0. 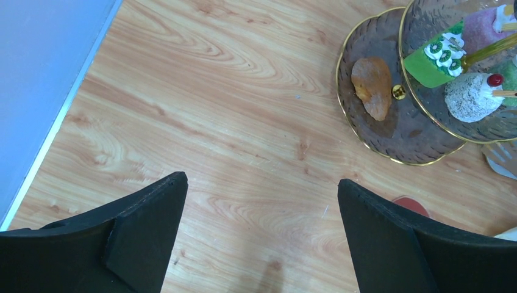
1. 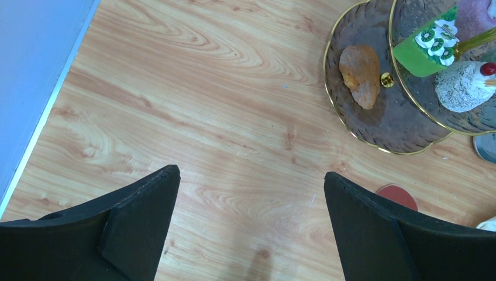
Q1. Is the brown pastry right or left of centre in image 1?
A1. right

